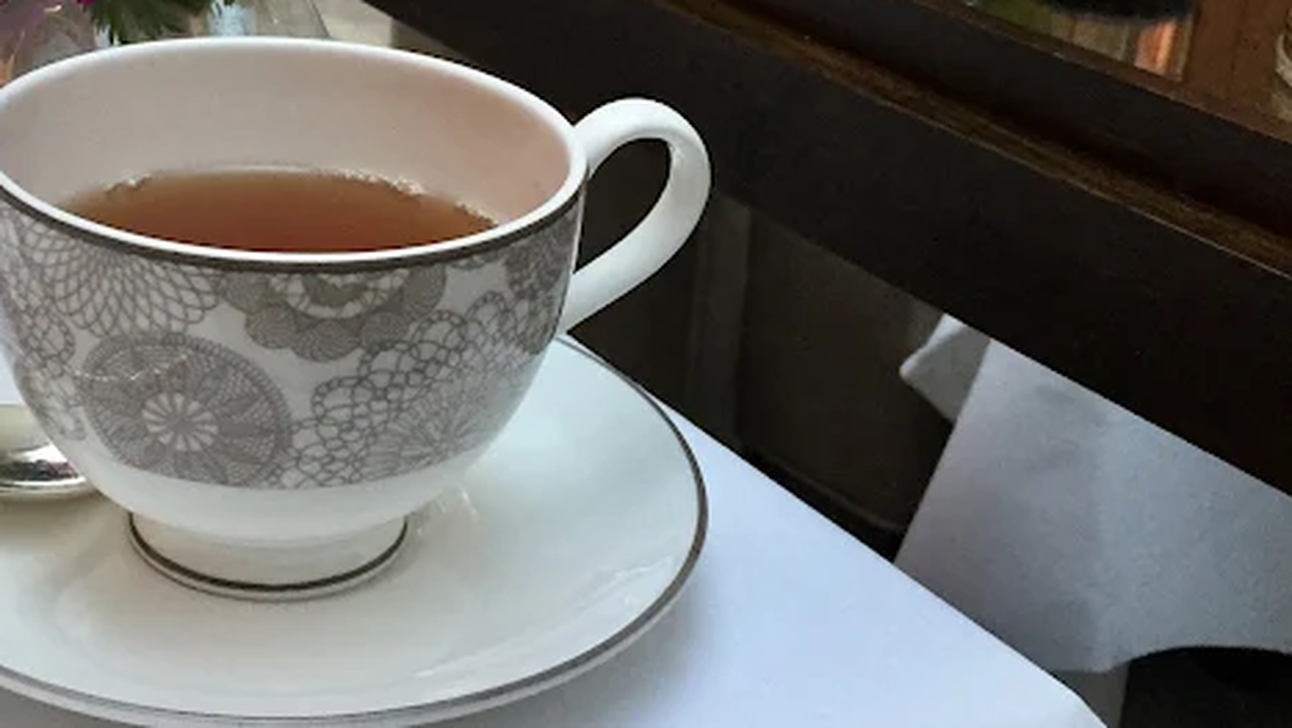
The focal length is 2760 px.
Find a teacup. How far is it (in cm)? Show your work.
Location: (278, 339)
Edges: (1, 339), (698, 217)
Span in the image = sqrt((698 - 1)**2 + (339 - 217)**2) = 708 px
Physical span ~ 11.8 cm
Depth = focal length * physical span / span in the image = 2760 * 11.8 / 708 = 46.0 cm
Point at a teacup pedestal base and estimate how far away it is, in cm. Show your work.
Location: (266, 563)
Edges: (139, 554), (388, 563)
Span in the image = sqrt((388 - 139)**2 + (563 - 554)**2) = 249 px
Physical span ~ 4.3 cm
Depth = focal length * physical span / span in the image = 2760 * 4.3 / 249 = 47.7 cm
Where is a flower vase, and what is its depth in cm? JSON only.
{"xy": [26, 48], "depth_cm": 58.0}
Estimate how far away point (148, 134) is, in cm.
50.9
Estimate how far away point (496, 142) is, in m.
0.500
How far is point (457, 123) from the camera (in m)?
0.505
